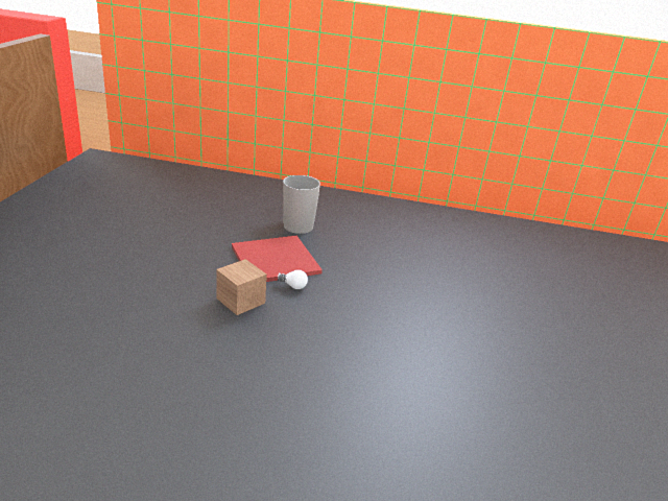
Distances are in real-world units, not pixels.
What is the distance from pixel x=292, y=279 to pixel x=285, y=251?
About 10 centimetres.
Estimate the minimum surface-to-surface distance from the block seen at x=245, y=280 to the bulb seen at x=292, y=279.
About 4 centimetres.
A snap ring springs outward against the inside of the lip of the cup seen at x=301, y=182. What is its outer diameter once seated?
About 6 centimetres.
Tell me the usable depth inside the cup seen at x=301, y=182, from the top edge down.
About 7 centimetres.
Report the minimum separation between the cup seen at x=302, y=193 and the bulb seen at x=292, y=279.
About 14 centimetres.
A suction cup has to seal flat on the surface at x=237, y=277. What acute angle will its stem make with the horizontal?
About 89 degrees.
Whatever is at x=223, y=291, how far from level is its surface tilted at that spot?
About 90 degrees.
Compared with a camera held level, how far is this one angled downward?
About 30 degrees.
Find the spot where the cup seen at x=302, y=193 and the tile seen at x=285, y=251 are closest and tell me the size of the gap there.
About 2 centimetres.
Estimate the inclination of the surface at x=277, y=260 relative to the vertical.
About 90 degrees.
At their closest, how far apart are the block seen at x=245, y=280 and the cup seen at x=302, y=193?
About 17 centimetres.
